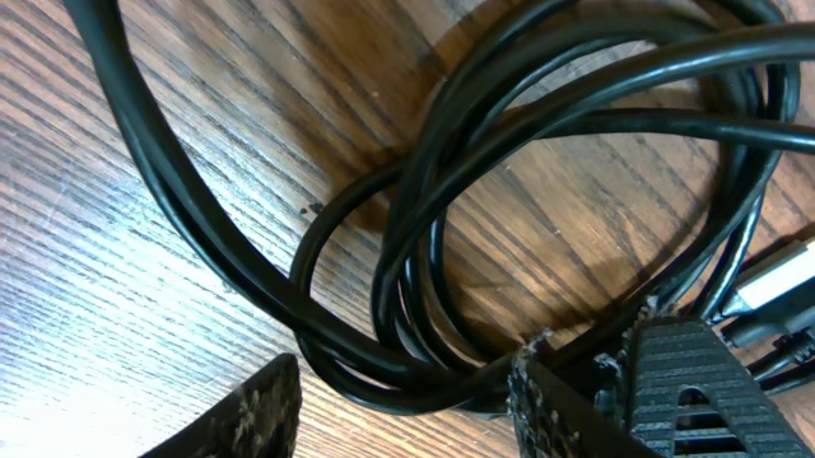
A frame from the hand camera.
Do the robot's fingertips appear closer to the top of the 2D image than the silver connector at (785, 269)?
No.
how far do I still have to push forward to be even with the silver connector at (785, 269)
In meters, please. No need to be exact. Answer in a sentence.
Along the tool axis, the silver connector at (785, 269) sits beyond the tool tip by 0.03 m.
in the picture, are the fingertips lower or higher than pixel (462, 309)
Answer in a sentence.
The fingertips are lower in the picture.
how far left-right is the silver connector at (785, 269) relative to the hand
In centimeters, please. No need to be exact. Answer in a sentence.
Taken left-right from the claw, the silver connector at (785, 269) is located 11 cm right.
